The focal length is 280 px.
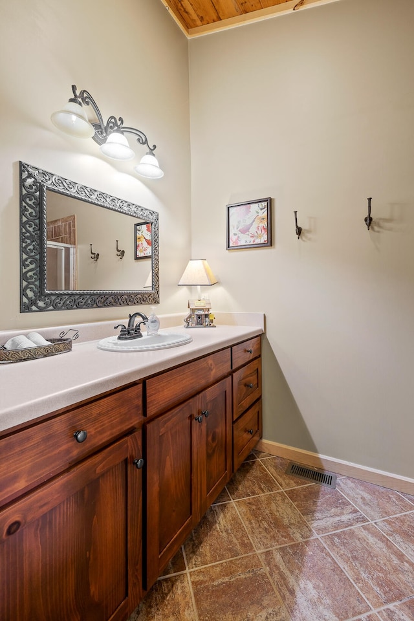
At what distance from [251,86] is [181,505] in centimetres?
257

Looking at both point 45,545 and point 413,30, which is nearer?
point 45,545

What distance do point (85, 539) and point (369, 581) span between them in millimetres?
1128

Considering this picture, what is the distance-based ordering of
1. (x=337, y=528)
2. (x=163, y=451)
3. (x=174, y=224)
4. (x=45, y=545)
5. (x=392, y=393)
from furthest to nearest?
(x=174, y=224), (x=392, y=393), (x=337, y=528), (x=163, y=451), (x=45, y=545)

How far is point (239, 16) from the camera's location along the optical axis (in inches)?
80.5

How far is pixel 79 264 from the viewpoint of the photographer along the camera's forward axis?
4.53 feet

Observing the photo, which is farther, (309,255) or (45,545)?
(309,255)

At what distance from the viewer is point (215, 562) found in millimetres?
1191

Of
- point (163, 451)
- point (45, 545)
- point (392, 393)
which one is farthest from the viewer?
point (392, 393)

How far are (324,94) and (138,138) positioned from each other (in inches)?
47.4

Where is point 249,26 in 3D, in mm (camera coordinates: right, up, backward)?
(303, 2030, -2031)

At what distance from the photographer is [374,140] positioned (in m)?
1.67

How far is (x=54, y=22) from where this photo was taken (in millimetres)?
1271

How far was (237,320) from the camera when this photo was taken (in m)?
2.09

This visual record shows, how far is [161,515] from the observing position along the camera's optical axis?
1014mm

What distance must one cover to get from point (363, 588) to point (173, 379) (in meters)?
1.09

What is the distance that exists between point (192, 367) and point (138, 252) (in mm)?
902

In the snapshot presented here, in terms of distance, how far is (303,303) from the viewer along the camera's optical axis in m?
1.88

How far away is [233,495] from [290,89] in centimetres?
257

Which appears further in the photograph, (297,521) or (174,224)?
(174,224)

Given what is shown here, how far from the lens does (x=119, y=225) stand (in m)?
1.62

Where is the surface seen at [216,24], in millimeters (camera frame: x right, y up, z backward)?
(70, 2141, -2127)

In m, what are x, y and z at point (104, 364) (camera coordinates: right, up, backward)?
(-0.34, -0.18, -0.95)
